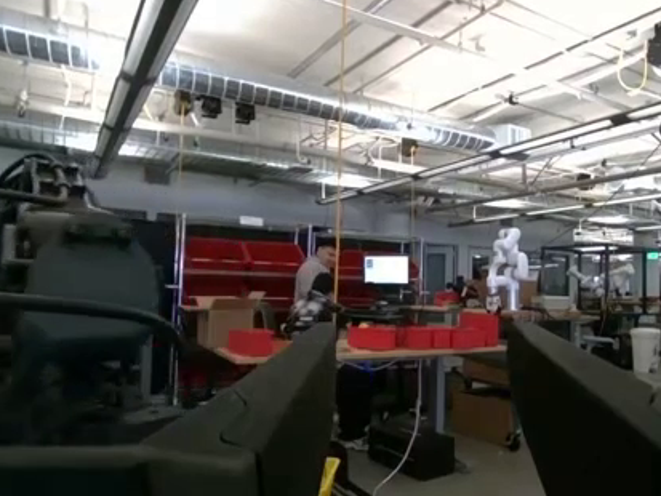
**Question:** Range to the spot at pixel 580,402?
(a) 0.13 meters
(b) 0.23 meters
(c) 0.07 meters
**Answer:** c

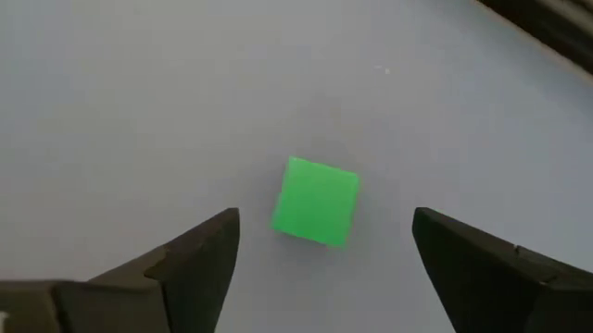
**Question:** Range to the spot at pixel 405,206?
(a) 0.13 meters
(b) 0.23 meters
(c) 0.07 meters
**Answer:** a

